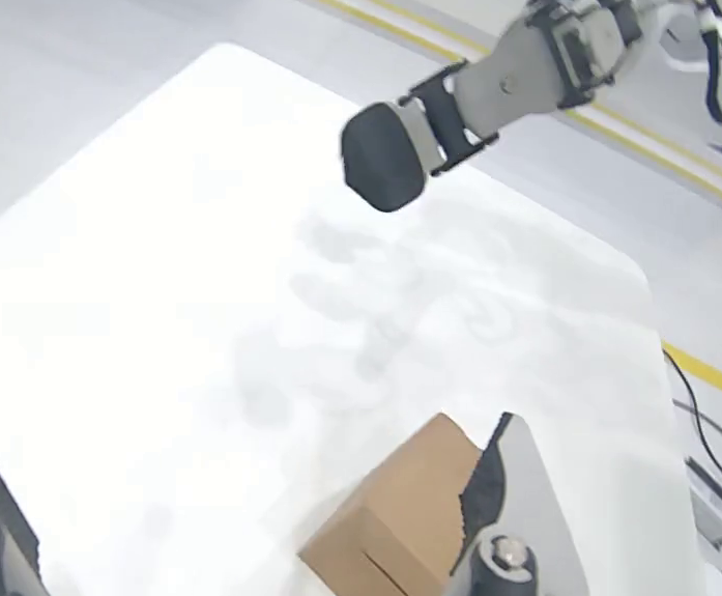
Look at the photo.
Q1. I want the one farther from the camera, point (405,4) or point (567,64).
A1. Point (405,4).

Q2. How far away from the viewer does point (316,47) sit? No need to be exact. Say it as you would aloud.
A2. Two hundred thirty-six centimetres.

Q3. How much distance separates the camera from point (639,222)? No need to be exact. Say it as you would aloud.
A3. Two hundred forty-two centimetres.

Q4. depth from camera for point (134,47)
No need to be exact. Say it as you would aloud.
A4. One hundred eighty-one centimetres.

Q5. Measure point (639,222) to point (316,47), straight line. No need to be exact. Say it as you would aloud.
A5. One hundred fifty-six centimetres.

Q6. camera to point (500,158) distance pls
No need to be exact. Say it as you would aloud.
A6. Two hundred thirty-one centimetres.

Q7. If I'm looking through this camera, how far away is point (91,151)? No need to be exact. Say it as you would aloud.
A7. Forty-one centimetres.

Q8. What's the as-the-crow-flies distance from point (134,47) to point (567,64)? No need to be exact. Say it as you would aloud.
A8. One hundred ninety-six centimetres.

